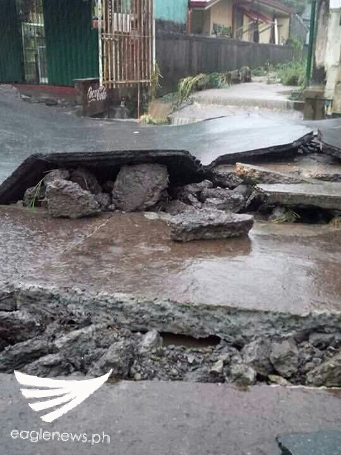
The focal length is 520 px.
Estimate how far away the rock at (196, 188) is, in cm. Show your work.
Endpoints: (183, 191), (212, 184)
Actual size: about 26.5 cm
Apparent size = sqrt((212 - 183)^2 + (191 - 184)^2) = 30 px
Depth = focal length * actual size / apparent size = 520 * 26.5 / 30 = 459.3 cm
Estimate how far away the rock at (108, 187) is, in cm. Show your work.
Endpoints: (109, 180), (109, 193)
Actual size: about 11.2 cm
Apparent size = 193 - 180 = 13 px
Depth = focal length * actual size / apparent size = 520 * 11.2 / 13 = 448.0 cm
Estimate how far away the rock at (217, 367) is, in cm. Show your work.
Endpoints: (219, 359), (219, 373)
Actual size: about 6.3 cm
Apparent size = 373 - 359 = 14 px
Depth = focal length * actual size / apparent size = 520 * 6.3 / 14 = 234.0 cm
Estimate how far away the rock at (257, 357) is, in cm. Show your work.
Endpoints: (260, 338), (260, 375)
Actual size: about 16.5 cm
Apparent size = 375 - 338 = 37 px
Depth = focal length * actual size / apparent size = 520 * 16.5 / 37 = 231.9 cm
